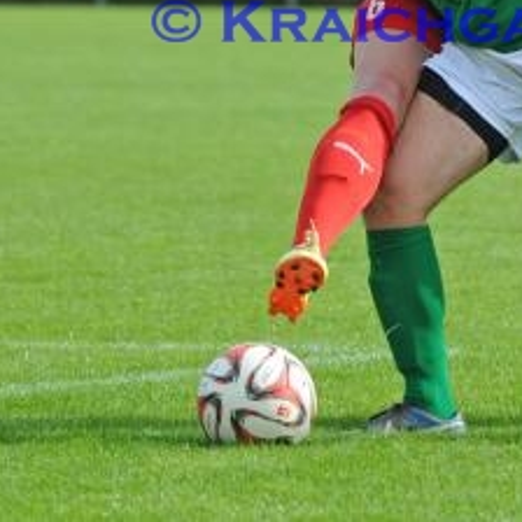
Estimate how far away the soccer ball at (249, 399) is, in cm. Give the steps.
Edge pixels: (196, 393), (317, 393)
Real span: about 27.6 cm
Apparent span = 317 - 196 = 121 px
Focal length: about 5160 px
Distance from the camera = focal length * real span / apparent span = 5160 * 27.6 / 121 = 1177.0 cm
